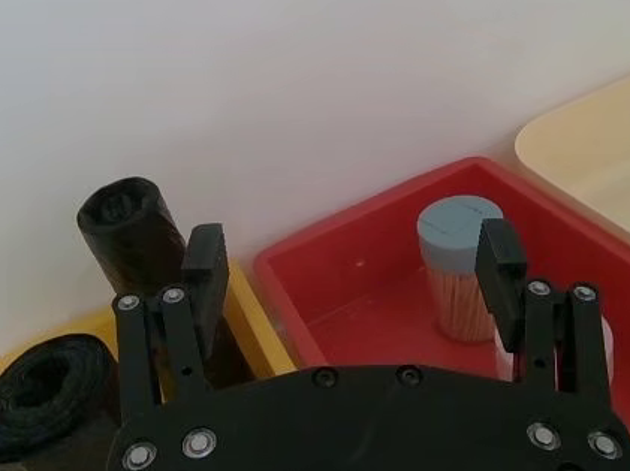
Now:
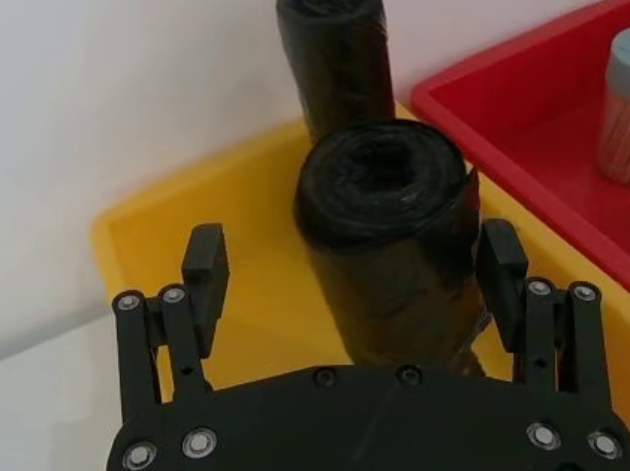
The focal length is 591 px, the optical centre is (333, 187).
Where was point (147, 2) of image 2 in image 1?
out of view
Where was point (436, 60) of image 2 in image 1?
[284, 227]
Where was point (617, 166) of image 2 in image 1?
[446, 325]
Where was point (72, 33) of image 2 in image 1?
out of view
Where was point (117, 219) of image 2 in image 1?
out of view
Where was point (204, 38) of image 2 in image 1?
[54, 223]
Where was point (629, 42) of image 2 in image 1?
[433, 215]
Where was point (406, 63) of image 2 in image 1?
[255, 231]
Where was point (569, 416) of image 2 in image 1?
on the gripper
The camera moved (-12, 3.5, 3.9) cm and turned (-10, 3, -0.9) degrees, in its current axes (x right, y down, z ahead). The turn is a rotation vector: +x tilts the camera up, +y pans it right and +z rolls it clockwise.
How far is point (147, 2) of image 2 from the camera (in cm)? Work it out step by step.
In image 1: out of view, so can't triangulate
Depth by eye ≈ 28.0 cm
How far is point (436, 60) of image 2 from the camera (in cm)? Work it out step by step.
In image 1: (284, 227)
Lens distortion: small
Without the rotation = (284, 227) rotated by (10, -3, 0.9) degrees = (253, 122)
Disparity in x = 253 − 436 = -183 px
Pixels from centre = 253 − 333 = -80 px
Depth = (focal length × move right − pixels from centre × move ahead) / disparity = (591 × (-12) − (-80) × 3.9) / (-183) = (-7092 − (-312)) / (-183) = -6780 / (-183) = 37.0 cm
